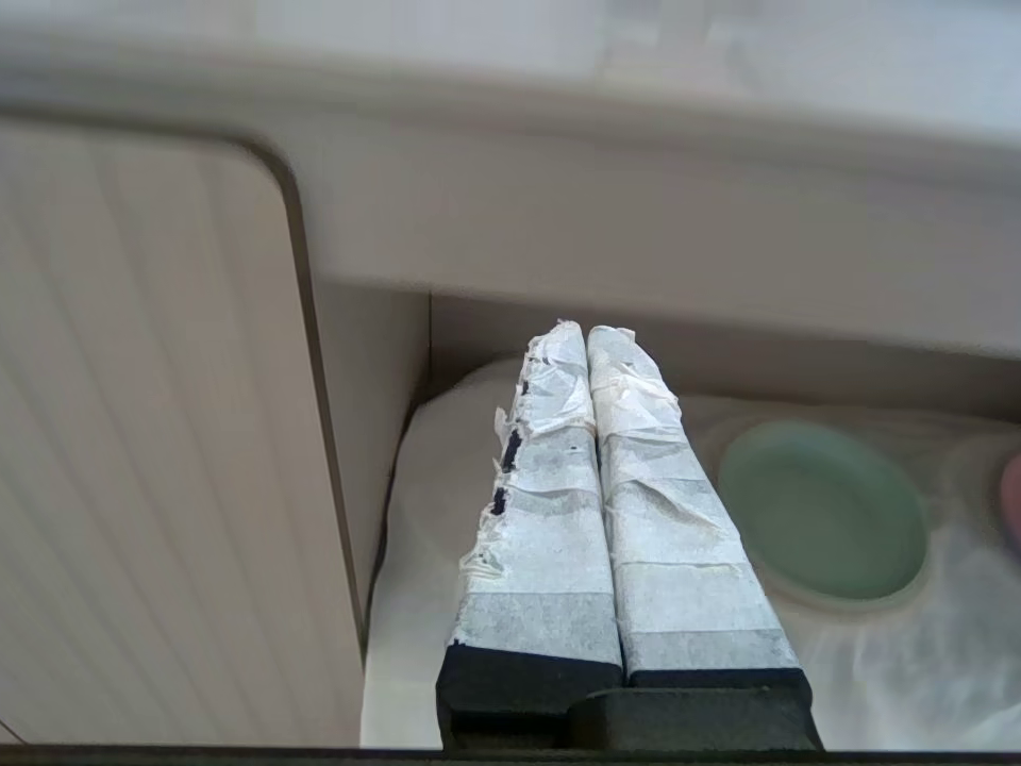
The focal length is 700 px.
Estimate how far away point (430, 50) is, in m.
0.241
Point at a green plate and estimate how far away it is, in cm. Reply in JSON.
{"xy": [817, 493], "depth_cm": 67.9}
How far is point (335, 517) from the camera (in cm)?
41.8
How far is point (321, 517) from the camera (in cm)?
41.9
